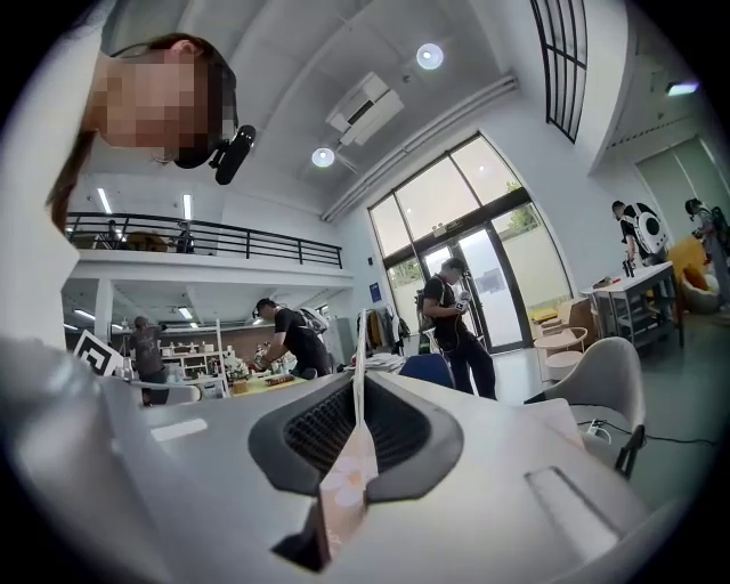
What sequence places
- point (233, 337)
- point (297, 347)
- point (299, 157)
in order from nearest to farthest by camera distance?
1. point (297, 347)
2. point (299, 157)
3. point (233, 337)

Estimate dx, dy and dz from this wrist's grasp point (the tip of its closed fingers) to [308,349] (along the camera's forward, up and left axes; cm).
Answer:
(161.2, -59.5, 59.0)

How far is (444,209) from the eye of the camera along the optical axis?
3.42 meters

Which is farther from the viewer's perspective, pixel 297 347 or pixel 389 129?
pixel 389 129

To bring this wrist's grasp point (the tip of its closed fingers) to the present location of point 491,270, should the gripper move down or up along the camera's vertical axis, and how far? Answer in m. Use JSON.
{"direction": "up", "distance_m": 0.387}

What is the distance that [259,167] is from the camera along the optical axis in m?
3.83

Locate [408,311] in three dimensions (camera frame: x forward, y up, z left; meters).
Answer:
(3.944, -0.552, -1.030)

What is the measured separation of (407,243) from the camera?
403.3 centimetres

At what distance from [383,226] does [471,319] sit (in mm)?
3190

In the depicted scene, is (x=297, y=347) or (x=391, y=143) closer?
(x=297, y=347)

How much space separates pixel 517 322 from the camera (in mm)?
2483

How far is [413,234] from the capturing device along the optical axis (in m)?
3.93

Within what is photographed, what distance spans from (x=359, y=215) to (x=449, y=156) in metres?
2.80

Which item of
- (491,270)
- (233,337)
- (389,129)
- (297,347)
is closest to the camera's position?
(297,347)

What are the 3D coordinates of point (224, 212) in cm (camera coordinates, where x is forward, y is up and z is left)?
(309.2, 172.8, 320.9)

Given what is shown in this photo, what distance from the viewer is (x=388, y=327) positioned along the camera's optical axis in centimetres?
355.1

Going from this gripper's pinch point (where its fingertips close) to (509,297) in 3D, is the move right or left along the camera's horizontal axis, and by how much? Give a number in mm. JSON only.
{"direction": "right", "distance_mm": 2642}

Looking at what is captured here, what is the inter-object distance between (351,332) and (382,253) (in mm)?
2344

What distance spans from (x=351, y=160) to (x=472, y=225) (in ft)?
11.76

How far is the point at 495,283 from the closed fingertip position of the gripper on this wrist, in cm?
363.5

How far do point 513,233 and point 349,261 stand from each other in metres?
4.01

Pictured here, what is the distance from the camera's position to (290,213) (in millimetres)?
4404

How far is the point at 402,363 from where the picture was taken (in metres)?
2.93

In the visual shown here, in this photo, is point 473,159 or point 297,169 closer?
point 473,159

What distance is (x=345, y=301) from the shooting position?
500.3 cm

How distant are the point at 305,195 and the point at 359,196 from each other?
5.824ft

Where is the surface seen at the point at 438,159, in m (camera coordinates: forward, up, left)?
(3.390, 3.119, -1.773)
